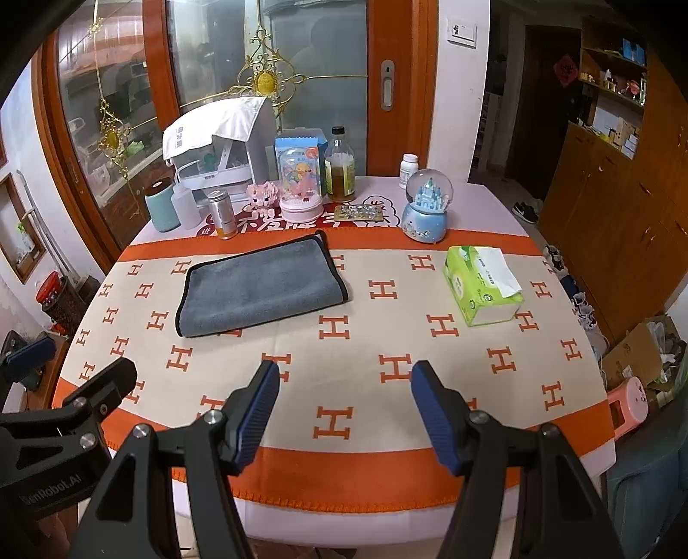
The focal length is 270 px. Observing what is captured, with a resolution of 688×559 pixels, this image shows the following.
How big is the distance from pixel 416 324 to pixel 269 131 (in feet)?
2.168

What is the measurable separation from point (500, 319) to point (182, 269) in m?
0.653

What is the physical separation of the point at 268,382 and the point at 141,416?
38.0 centimetres

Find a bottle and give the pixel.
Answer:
(339, 165)

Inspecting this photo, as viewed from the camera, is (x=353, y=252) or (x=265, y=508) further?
(x=353, y=252)

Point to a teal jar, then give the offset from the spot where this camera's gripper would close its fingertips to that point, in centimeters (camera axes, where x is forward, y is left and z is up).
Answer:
[161,206], offset (43.9, 51.1, 28.3)

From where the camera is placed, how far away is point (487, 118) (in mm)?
2395

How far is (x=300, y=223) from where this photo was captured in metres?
0.604

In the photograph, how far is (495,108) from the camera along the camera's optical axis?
227.5cm

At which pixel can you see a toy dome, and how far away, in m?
[300, 184], 0.570 m

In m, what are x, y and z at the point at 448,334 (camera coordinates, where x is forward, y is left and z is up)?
(0.395, -0.164, -0.063)

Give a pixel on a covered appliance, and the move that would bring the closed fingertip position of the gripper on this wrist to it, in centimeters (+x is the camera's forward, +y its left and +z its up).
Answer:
[224,142], offset (42.2, 31.8, 43.8)

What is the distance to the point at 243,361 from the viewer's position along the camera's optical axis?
0.371 meters

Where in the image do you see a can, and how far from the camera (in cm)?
(221, 215), 53.1 cm

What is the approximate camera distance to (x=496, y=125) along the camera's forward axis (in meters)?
2.546

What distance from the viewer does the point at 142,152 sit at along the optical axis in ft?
3.491

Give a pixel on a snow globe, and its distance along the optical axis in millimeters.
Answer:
(428, 210), 497 millimeters

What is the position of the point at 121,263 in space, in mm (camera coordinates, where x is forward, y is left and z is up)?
(544, 635, 90)

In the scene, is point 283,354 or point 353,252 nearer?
point 283,354

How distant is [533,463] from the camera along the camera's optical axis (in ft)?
0.194

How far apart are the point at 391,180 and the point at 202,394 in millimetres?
753

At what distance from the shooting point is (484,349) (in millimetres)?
373

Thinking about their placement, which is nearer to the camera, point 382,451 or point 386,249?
point 382,451
